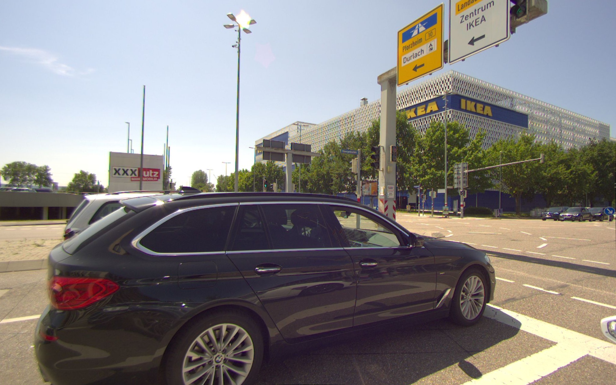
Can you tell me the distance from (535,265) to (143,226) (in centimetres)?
779

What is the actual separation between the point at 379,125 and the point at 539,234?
864 centimetres

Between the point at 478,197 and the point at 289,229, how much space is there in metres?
79.0

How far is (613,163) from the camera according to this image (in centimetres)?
6470

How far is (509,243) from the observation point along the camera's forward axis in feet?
33.1

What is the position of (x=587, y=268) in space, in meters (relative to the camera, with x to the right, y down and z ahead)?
(5.93, 1.50, 6.76)

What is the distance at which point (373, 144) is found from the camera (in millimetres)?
11449

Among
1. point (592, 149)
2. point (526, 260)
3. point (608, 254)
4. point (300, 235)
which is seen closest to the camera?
point (300, 235)

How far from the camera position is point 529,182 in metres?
54.7

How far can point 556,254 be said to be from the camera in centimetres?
833

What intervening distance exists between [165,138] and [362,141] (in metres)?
43.7

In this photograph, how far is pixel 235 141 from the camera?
76.2 ft

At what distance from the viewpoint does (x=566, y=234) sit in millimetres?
13656

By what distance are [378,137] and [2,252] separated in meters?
10.8

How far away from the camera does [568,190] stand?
211ft

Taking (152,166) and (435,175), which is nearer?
(152,166)

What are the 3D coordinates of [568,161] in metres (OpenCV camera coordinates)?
(46.55, -5.70, 56.89)

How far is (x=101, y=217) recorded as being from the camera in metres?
2.24

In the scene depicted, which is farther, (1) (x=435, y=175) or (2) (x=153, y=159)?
(1) (x=435, y=175)

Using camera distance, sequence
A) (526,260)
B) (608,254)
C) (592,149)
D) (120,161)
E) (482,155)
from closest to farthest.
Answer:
(526,260)
(608,254)
(120,161)
(482,155)
(592,149)

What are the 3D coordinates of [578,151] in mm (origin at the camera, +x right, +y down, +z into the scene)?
(58122, -9055, 68449)

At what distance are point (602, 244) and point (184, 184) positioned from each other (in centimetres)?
1320

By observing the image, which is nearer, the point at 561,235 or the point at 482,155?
the point at 561,235
